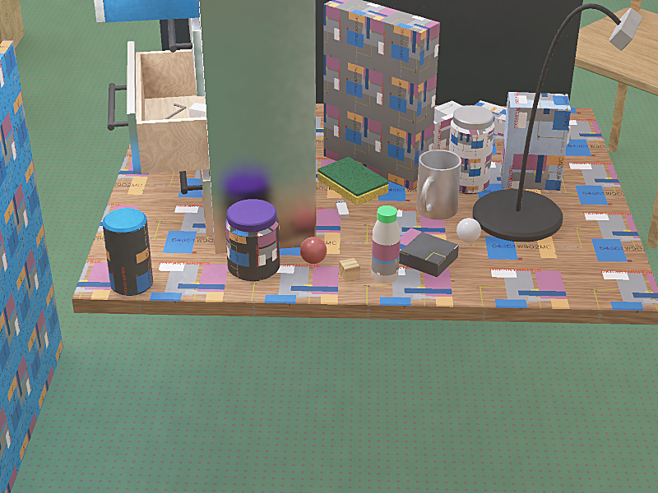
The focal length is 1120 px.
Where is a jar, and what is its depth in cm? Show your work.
Position in the image: (252, 240)
Edge pixels: (252, 199), (252, 280)
Apparent span = 280 - 199 = 81 px
Real span: about 12.6 cm
Depth = focal length * real span / apparent span = 1120 * 12.6 / 81 = 174.2 cm
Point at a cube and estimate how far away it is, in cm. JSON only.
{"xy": [349, 269], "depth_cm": 173.8}
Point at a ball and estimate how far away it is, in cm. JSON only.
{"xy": [469, 230], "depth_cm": 181.8}
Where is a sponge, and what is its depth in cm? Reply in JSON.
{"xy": [353, 181], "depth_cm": 196.1}
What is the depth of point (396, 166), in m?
1.982
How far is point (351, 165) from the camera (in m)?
2.007
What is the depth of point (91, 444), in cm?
238.3
